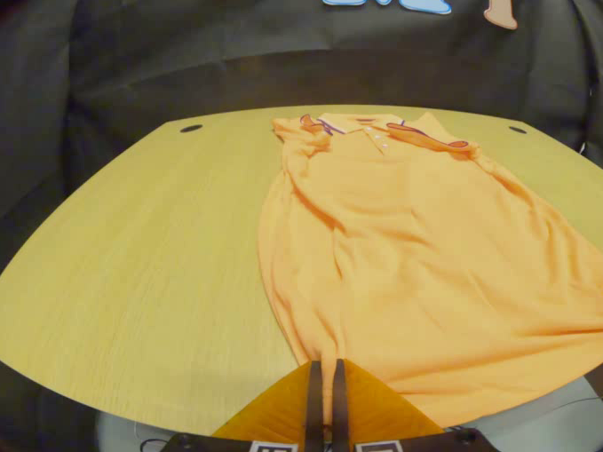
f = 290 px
Query: Where in the image can you see an orange polo shirt?
Result: (415, 261)
Query: Where in the image can you see the wooden table?
Result: (131, 268)
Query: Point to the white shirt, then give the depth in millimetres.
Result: not found
